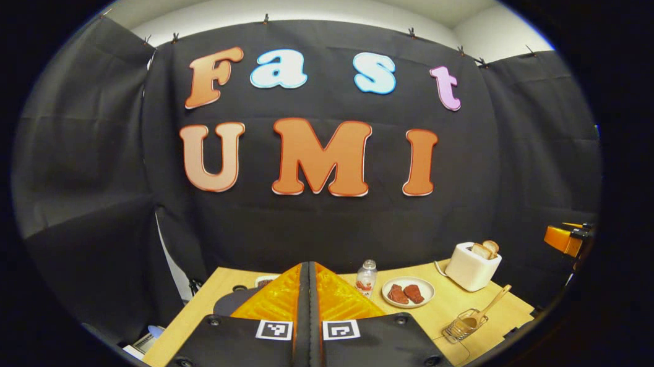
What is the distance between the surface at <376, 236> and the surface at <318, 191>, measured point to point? ~322 millimetres
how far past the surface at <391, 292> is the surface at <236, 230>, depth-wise ~171 millimetres
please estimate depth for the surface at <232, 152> ~665 millimetres
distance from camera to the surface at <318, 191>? ~708 millimetres
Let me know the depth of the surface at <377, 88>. ~680 millimetres
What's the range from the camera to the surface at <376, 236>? ~760 millimetres
